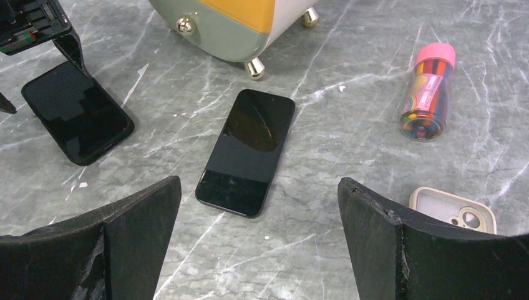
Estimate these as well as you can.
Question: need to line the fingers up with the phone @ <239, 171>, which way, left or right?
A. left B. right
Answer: A

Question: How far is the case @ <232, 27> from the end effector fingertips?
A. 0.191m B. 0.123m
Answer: A

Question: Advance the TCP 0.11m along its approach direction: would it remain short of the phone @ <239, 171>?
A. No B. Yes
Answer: A

